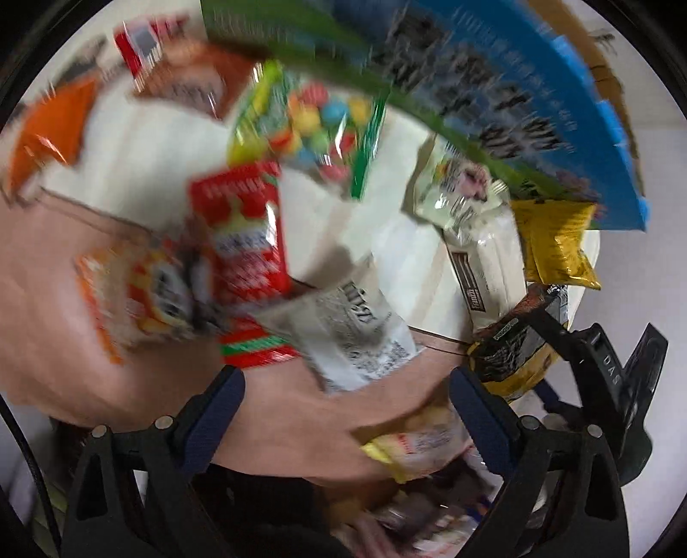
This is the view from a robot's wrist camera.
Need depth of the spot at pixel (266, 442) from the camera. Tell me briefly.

It's about 17 cm away.

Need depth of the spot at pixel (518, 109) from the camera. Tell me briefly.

It's about 8 cm away.

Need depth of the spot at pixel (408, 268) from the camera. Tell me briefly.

It's about 17 cm away.

